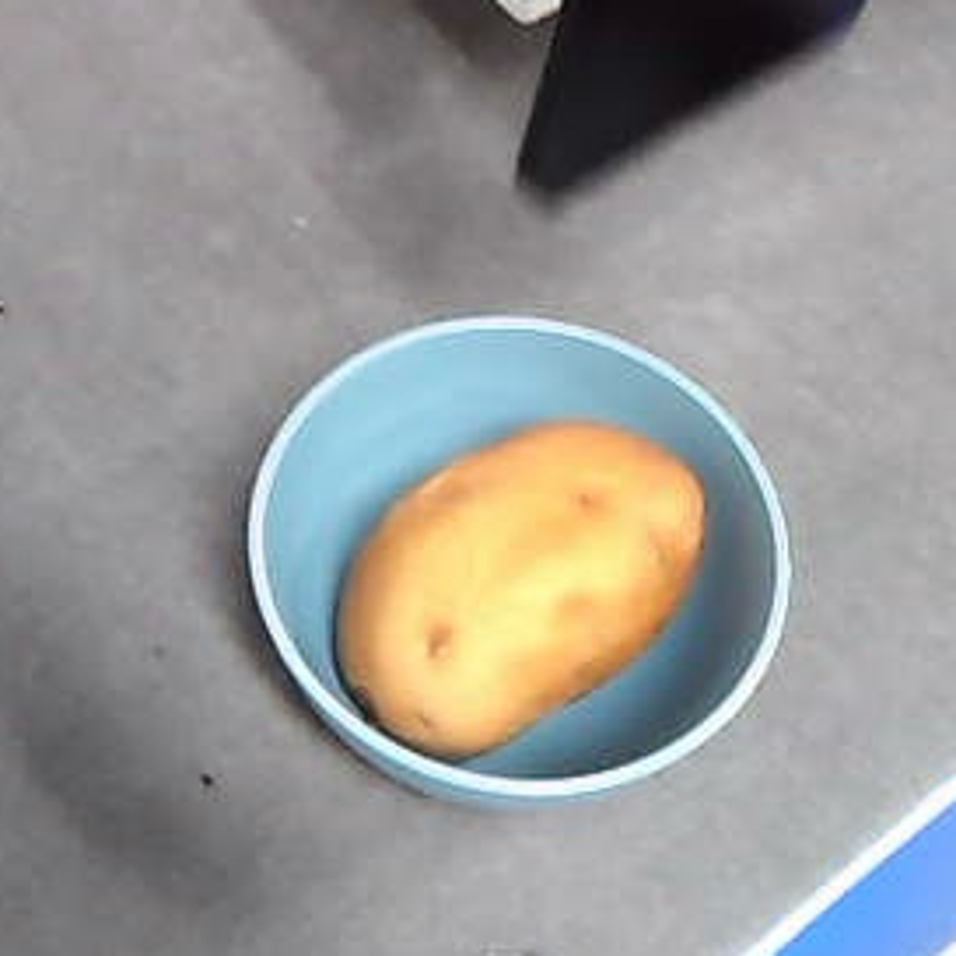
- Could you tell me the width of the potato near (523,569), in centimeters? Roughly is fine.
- Around 6 centimeters across.
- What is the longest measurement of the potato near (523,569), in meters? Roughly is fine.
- I'd guess 0.09 meters.
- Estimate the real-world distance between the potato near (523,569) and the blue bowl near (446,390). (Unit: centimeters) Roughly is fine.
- About 6 centimeters apart.
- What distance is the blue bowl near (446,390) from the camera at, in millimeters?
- About 388 millimeters.
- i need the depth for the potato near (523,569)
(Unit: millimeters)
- Its depth is about 354 millimeters.
